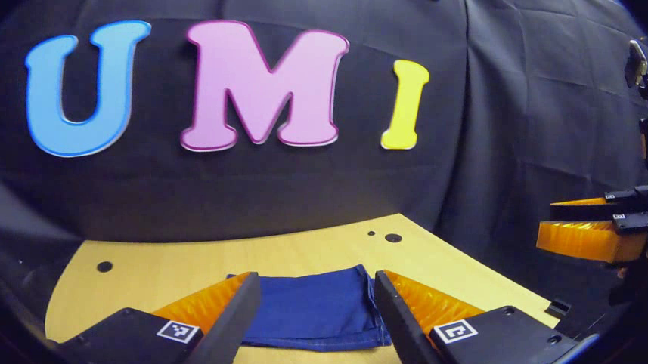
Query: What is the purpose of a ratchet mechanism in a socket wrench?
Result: It allows the wrench to turn a fastener in one direction while moving freely in the other, so the tool need not be repositioned after each stroke.
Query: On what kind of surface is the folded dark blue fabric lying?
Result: The fabric is lying on a light wooden tabletop.
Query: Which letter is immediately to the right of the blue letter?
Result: The pink letter M
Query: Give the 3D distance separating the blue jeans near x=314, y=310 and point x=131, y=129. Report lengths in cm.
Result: Around 54.1 cm.
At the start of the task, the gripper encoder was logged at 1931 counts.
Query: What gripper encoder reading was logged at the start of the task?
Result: 1931 counts
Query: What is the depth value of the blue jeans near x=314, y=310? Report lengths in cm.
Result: 40.6 cm from the camera.
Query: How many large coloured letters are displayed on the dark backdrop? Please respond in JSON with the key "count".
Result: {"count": 3}
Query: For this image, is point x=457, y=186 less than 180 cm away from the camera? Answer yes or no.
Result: Yes.
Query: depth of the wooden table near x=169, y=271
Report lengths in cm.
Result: Looks like 45.4 cm.
